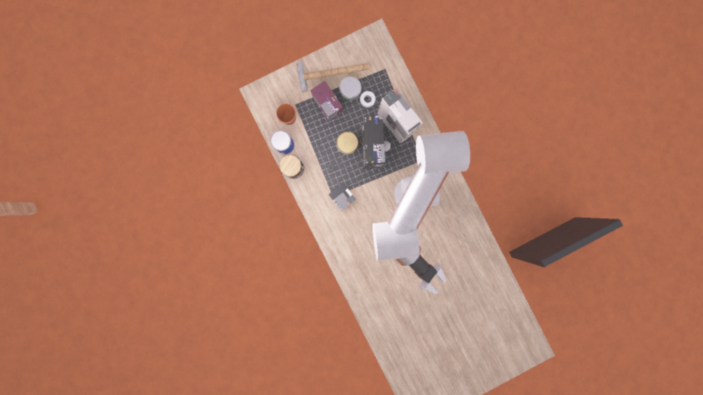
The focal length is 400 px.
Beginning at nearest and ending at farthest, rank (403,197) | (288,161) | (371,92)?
(403,197)
(288,161)
(371,92)

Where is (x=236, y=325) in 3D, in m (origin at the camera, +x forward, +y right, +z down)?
(2.448, -0.704, 0.783)

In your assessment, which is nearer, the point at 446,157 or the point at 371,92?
the point at 446,157

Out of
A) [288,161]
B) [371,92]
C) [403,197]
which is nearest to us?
[403,197]

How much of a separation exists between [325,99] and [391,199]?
0.456 meters

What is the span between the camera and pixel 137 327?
2439 millimetres

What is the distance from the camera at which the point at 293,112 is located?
1539mm

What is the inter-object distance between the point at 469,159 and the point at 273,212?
5.541ft

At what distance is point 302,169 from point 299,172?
0.082 feet

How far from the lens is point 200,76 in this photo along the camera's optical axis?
248.0cm

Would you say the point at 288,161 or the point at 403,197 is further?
the point at 288,161

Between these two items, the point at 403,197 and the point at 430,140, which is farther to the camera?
the point at 403,197

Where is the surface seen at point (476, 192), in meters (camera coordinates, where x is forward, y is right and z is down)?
(2.491, 0.785, -0.029)

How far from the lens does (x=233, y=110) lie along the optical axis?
2.478 meters

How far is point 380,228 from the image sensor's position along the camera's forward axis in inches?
41.78

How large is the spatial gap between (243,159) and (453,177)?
4.635ft

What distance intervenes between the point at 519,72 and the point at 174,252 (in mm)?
2425

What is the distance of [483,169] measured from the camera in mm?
2495

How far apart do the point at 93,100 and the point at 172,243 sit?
1003 millimetres

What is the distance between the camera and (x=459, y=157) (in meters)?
0.971

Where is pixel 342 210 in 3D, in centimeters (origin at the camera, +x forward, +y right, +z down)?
(152.4, -3.5, 4.9)

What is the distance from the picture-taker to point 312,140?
1.556m

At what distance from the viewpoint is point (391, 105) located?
1341mm
